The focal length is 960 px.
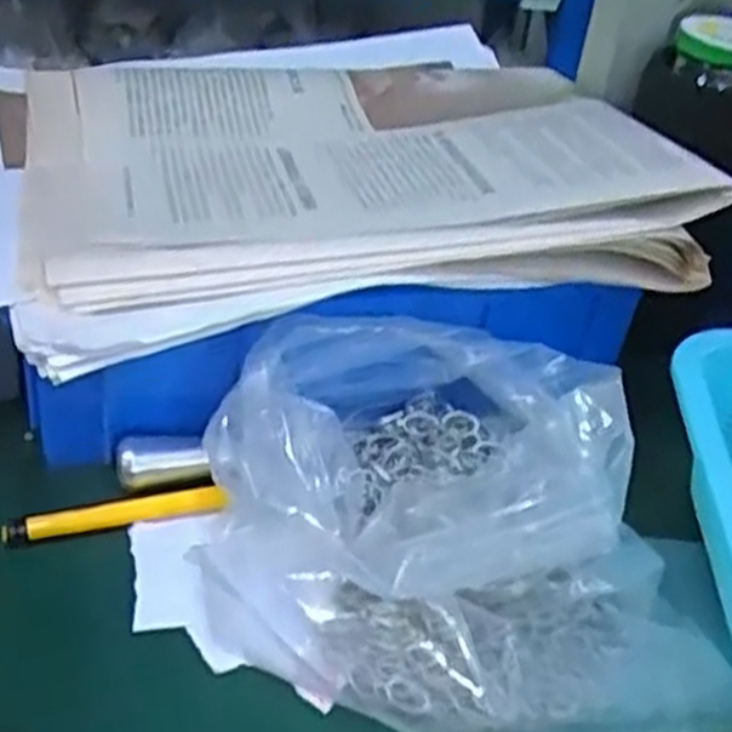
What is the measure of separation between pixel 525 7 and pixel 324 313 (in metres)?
1.489

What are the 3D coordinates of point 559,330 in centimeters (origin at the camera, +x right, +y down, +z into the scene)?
(8.7, -1.6, 43.5)

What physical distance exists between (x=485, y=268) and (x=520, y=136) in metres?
0.096

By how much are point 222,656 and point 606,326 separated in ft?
0.738

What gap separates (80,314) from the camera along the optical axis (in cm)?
33.3

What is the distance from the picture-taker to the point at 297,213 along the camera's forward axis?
370 mm

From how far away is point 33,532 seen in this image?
1.224 feet

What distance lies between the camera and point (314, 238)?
0.362 metres

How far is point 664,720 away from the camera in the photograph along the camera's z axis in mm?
344

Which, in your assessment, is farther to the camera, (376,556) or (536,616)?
(536,616)

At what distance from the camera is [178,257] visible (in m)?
0.346

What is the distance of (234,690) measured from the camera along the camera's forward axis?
13.54 inches

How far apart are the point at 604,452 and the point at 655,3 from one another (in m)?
0.251

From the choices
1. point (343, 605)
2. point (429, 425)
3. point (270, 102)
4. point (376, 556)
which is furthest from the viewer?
point (270, 102)

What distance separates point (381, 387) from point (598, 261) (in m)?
0.103

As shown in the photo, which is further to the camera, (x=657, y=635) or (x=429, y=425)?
(x=429, y=425)

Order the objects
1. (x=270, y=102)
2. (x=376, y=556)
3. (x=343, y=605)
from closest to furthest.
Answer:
(x=376, y=556) < (x=343, y=605) < (x=270, y=102)

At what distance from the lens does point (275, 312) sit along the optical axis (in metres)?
0.346

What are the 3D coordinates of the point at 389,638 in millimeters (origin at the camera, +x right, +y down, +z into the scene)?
(8, 98, 352)

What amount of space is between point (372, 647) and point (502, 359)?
0.424 feet

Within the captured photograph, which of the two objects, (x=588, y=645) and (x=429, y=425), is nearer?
(x=588, y=645)

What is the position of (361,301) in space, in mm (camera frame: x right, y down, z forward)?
(-2, -25, 367)

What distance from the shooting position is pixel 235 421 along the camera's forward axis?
343mm
